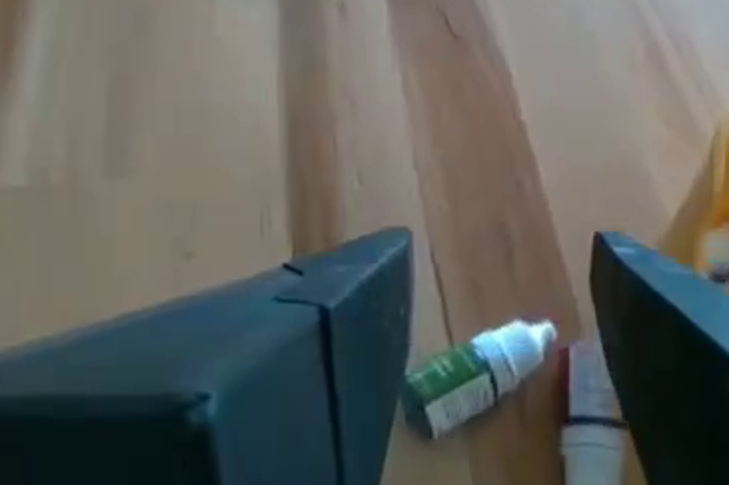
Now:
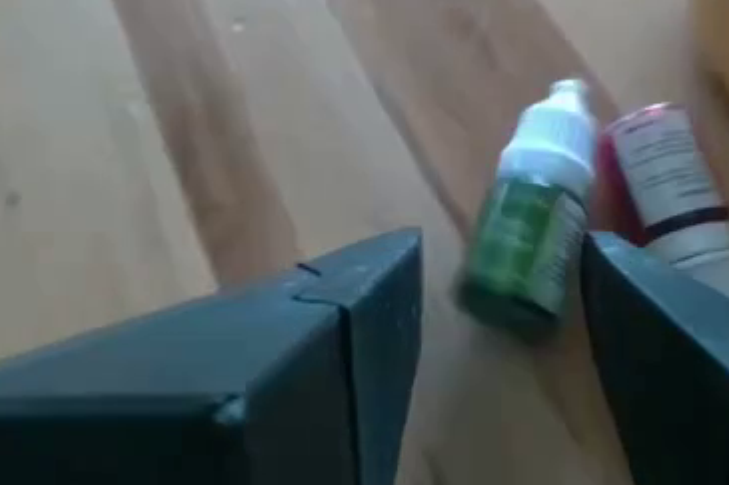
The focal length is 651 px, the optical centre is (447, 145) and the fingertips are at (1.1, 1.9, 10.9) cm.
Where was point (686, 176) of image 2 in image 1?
[603, 393]
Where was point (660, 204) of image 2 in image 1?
[583, 404]
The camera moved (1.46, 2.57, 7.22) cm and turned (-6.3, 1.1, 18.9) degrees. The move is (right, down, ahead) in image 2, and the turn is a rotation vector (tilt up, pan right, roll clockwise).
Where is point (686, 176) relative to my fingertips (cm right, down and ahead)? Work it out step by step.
Match in image 1: (603, 393)
Lens distortion: small
With the camera's turn undone = (603, 393) rotated by (6.3, -1.1, -18.9) degrees = (643, 255)
Disparity in y = 255 - 176 = 79 px
Pixels from centre = 255 - 145 = 110 px
Depth = (focal length * move down - pixels from centre * move ahead) / disparity = (651 * 2.57 - 110 * 7.22) / 79 = (1673.07 - 794.2) / 79 = 878.87 / 79 = 11.1 cm
Right of the camera = (x - centre x) * depth / focal length = (686 - 447) * 11.1 / 651 = 4.1 cm
Down from the camera = (y - centre y) * depth / focal length = (176 - 145) * 11.1 / 651 = 0.5 cm
Offset = (right, down, depth) - fingertips = (4.1, 0.5, 11.1) - (1.1, 1.9, 10.9) = (3.0, -1.4, 0.2) cm
Would closing now pinch that exact spot? maybe
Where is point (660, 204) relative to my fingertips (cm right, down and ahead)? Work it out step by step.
Match in image 1: (583, 404)
Lens distortion: small
With the camera's turn undone = (583, 404) rotated by (6.3, -1.1, -18.9) degrees = (628, 271)
Disparity in y = 271 - 204 = 67 px
Pixels from centre = 271 - 145 = 126 px
Depth = (focal length * move down - pixels from centre * move ahead) / disparity = (651 * 2.57 - 126 * 7.22) / 67 = (1673.07 - 909.72) / 67 = 763.35 / 67 = 11.4 cm
Right of the camera = (x - centre x) * depth / focal length = (660 - 447) * 11.4 / 651 = 3.7 cm
Down from the camera = (y - centre y) * depth / focal length = (204 - 145) * 11.4 / 651 = 1.0 cm
Offset = (right, down, depth) - fingertips = (3.7, 1.0, 11.4) - (1.1, 1.9, 10.9) = (2.6, -0.9, 0.5) cm
Would closing now pinch that exact spot? maybe
